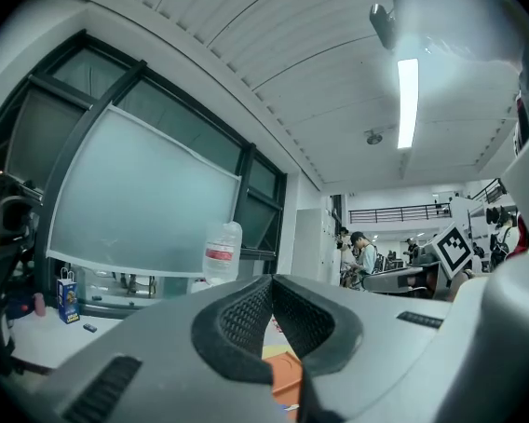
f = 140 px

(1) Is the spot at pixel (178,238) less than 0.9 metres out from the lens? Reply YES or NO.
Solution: NO
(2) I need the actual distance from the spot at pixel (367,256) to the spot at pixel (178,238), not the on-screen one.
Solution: 2.13 metres
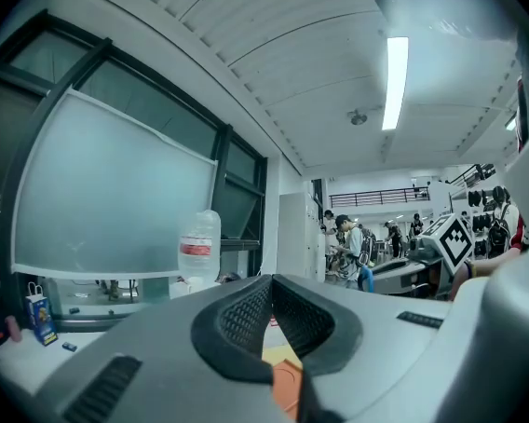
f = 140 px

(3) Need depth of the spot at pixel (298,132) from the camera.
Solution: 2.11 metres
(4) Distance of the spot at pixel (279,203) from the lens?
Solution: 2.12 metres
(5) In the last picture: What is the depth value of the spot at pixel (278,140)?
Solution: 2.17 metres
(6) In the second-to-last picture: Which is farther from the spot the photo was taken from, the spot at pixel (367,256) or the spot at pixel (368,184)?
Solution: the spot at pixel (368,184)
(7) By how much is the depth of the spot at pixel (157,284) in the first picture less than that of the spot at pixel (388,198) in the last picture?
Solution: 4.78 metres
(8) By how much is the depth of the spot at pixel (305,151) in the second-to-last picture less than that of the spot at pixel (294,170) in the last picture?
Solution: 0.56 metres
